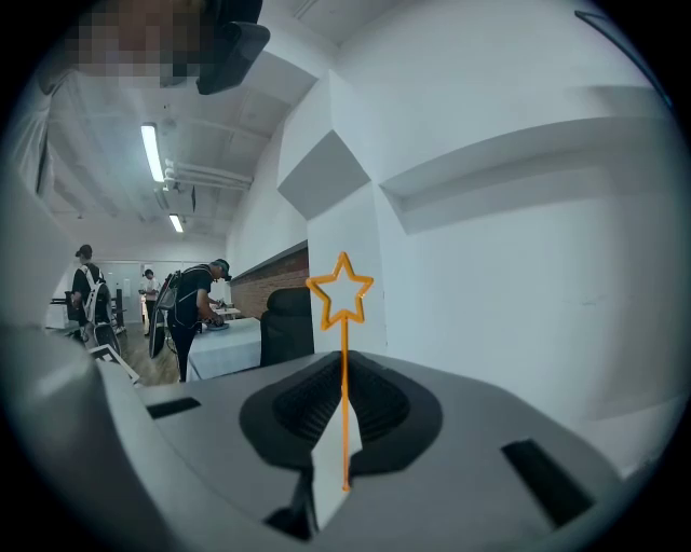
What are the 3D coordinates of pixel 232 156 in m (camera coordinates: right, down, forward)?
(-1.613, -1.670, 1.751)

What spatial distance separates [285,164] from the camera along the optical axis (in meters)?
0.61

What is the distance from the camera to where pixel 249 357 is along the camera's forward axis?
1.03 metres

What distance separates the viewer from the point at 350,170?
18.85 inches

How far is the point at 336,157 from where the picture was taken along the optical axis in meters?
0.46

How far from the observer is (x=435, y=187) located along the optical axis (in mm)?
493

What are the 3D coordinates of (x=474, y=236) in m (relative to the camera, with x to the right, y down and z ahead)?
(0.392, -0.113, 0.416)

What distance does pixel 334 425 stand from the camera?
37.8 cm

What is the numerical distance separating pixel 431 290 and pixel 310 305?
620 millimetres

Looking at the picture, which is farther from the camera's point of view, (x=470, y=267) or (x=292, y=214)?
(x=292, y=214)

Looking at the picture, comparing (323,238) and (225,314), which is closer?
(323,238)

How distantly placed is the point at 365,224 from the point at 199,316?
5.273ft

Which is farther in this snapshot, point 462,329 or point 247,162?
point 247,162

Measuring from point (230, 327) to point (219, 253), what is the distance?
360.9cm

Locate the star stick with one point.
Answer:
[343, 325]

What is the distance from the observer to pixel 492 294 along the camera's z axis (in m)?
0.38

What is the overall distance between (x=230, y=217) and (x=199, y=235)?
127.2cm

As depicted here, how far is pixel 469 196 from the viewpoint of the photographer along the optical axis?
0.42m
